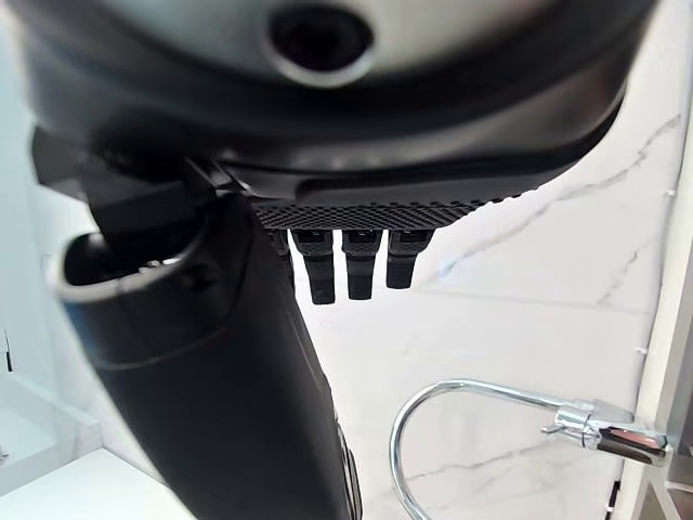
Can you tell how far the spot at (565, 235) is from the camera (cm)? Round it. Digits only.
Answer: 42
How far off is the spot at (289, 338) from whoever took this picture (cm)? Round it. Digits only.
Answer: 7
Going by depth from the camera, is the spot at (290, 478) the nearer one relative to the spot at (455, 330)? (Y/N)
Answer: Y
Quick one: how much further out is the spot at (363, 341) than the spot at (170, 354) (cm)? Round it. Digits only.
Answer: 51
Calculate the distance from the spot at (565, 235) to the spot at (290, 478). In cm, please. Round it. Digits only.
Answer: 47
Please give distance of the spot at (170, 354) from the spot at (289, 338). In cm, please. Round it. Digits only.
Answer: 2
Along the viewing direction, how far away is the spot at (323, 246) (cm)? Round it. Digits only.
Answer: 16
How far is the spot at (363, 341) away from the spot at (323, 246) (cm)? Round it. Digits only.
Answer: 42
